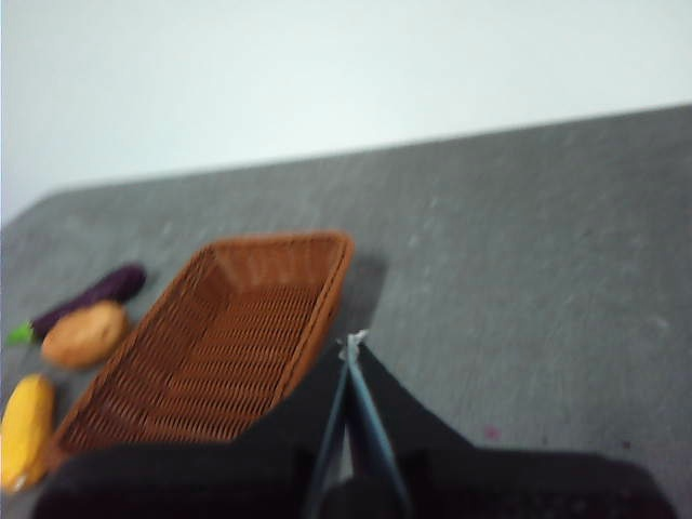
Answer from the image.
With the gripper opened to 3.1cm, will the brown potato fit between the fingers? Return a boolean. False
